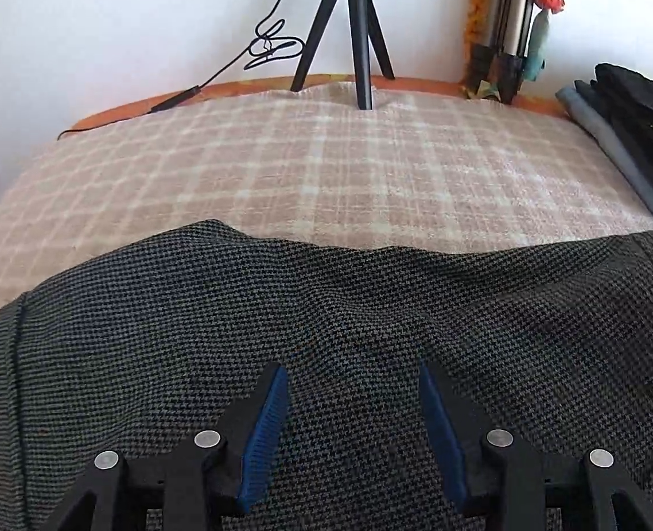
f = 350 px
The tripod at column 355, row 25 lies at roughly 11.8 inches from the camera.
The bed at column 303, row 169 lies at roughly 10.3 inches from the camera.
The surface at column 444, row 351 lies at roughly 5.3 inches from the camera.
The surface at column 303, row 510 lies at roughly 3.8 inches from the camera.
